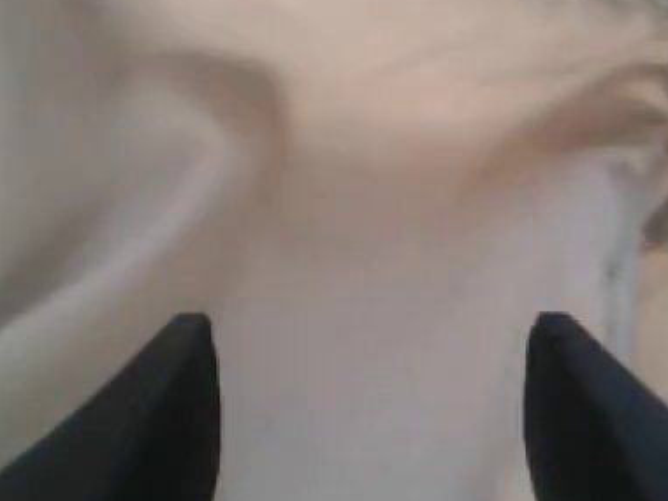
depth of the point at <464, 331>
I'd say 30.5 cm.

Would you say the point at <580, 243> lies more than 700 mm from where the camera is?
No

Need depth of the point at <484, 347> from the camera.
The depth is 30.4 cm.

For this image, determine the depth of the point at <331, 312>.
Roughly 29.8 cm.

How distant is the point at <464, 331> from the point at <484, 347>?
Straight line: 0.8 cm.

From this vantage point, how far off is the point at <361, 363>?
About 30.0 cm.

